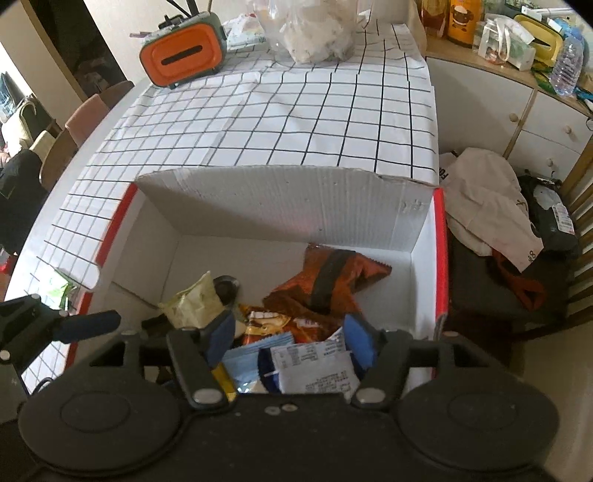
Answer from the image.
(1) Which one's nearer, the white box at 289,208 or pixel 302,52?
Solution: The white box at 289,208
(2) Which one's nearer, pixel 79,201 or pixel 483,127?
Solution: Pixel 79,201
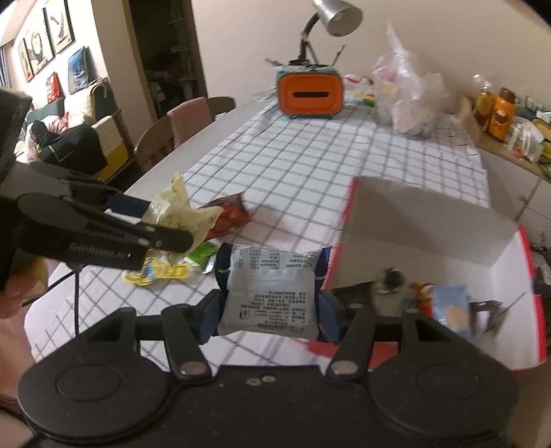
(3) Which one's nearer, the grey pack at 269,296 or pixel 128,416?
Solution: Pixel 128,416
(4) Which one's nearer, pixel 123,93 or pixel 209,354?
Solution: Pixel 209,354
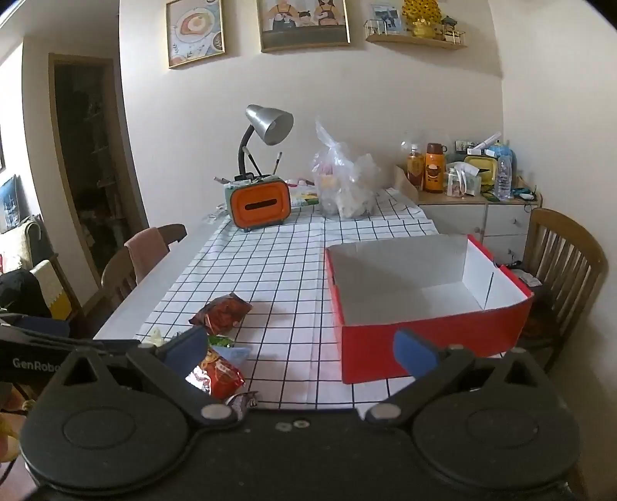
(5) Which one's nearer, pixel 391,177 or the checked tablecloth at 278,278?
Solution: The checked tablecloth at 278,278
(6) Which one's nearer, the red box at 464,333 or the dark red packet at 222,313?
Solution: The red box
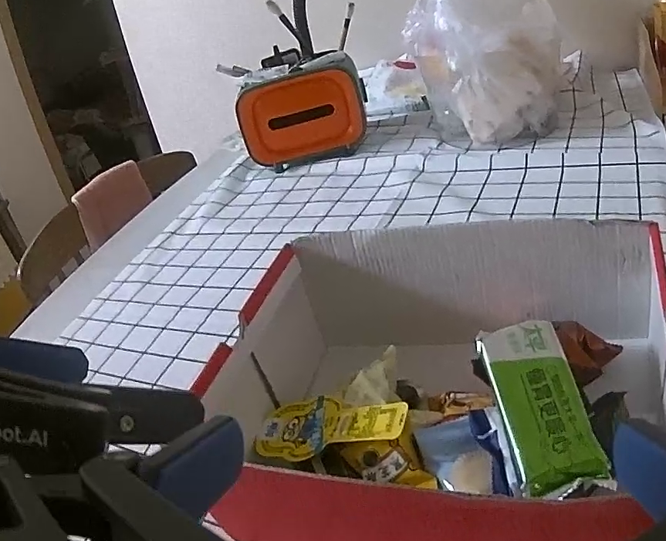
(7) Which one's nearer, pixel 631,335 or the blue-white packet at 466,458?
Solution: The blue-white packet at 466,458
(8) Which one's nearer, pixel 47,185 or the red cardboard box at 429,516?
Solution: The red cardboard box at 429,516
